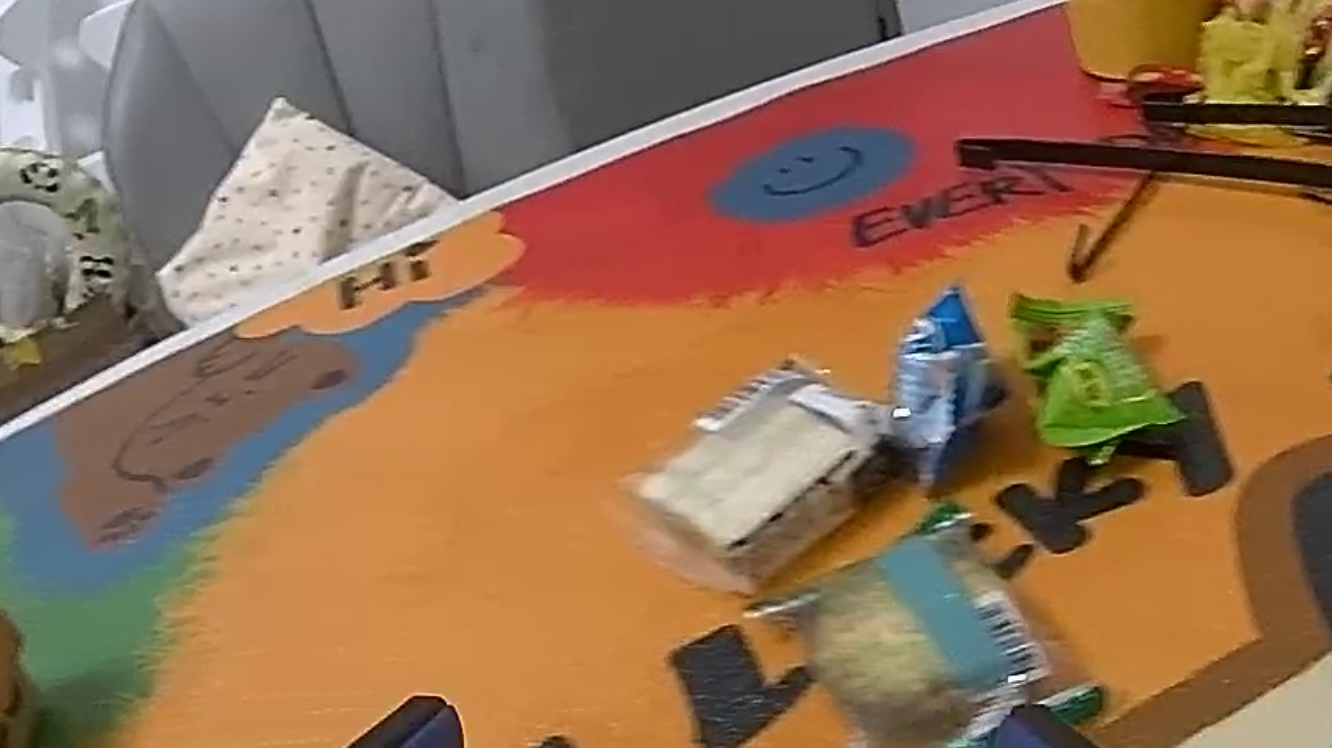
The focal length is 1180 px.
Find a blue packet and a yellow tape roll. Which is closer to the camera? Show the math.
Blue packet: pixel (942, 370), depth ≈ 33.5 cm
Yellow tape roll: pixel (1144, 0), depth ≈ 49.8 cm
Comparison: 33.5 < 49.8
Answer: blue packet
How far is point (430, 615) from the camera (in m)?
0.359
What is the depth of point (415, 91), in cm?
110.9
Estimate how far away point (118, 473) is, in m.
0.505
